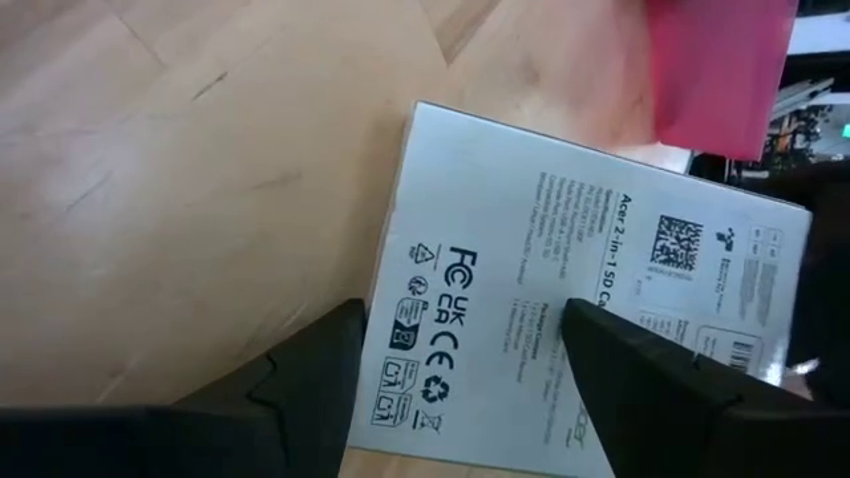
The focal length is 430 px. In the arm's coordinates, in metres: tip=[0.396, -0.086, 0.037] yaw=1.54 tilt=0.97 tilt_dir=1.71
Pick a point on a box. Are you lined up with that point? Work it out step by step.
Box: at (535, 221)
Going straight down, the gripper lands at: (468, 317)
Gap right in the picture ≈ 0.008 m
Gap up in the picture ≈ 0.024 m
Picture right, in the arm's axes = (cos(yaw), sin(yaw)) = (cos(1.54), sin(1.54)) = (0.031, 1.000)
Picture up, in the arm's axes = (-sin(yaw), cos(yaw)) = (-1.000, 0.031)
Move = gap right × picture right + gap up × picture up = 0.008 × (0.031, 1.000) + 0.024 × (-1.000, 0.031) = (-0.024, 0.009) m
Target = tip + move = (0.396, -0.086) + (-0.024, 0.009) = (0.372, -0.077) m
Distance to move = √((-0.024)² + 0.009²) = 0.026 m
Lined up (within 0.02 m)? 0.026 ≥ 0.02, so no
